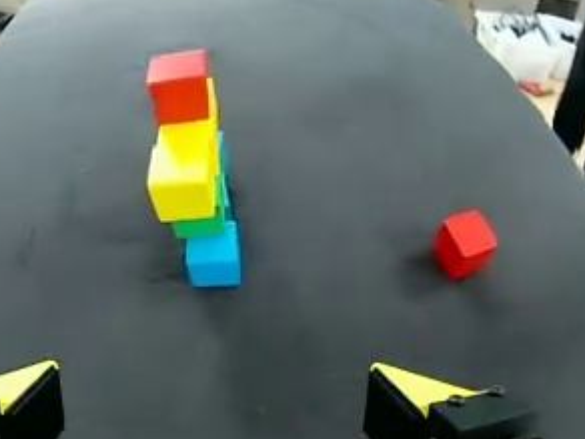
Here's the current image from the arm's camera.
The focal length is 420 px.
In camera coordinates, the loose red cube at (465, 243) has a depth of 25.4 cm.
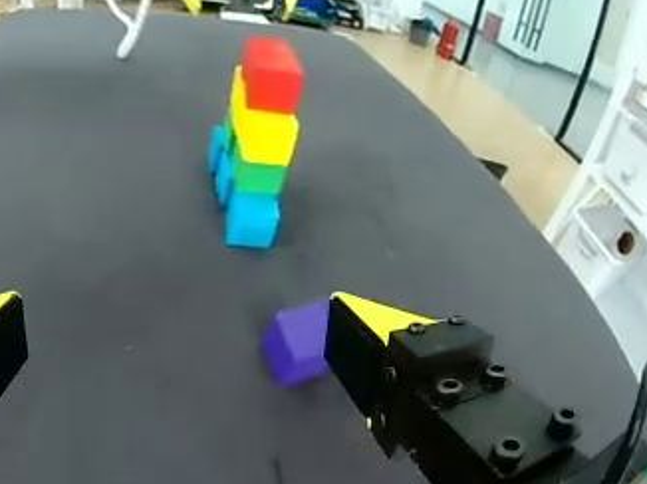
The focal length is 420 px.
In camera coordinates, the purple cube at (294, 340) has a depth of 20.8 cm.
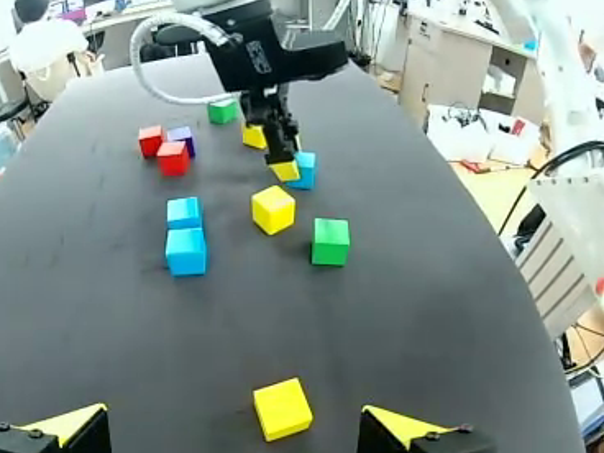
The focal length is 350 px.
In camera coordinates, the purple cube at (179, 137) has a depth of 40.6 cm.
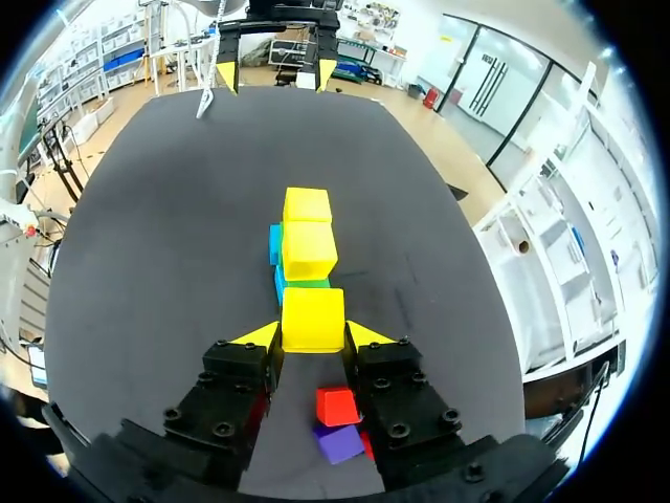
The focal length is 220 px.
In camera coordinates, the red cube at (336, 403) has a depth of 13.6 cm.
